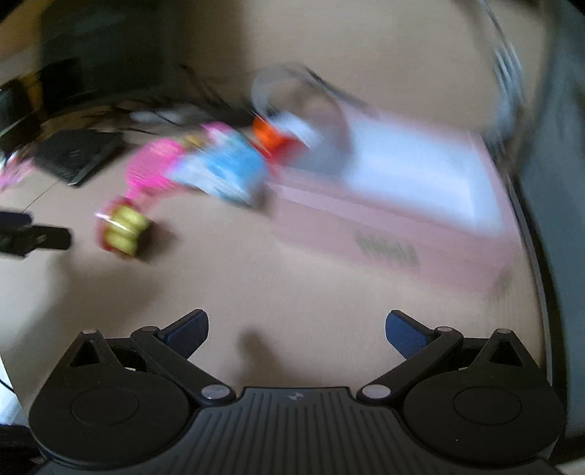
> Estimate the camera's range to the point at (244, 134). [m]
Maybe 0.438 metres.
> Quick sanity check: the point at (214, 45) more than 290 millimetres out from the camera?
yes
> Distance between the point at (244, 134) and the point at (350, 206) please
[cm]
It comes to 31.2 centimetres.
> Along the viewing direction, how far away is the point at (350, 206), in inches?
Close to 8.0 inches.
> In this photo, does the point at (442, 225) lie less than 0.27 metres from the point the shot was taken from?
yes
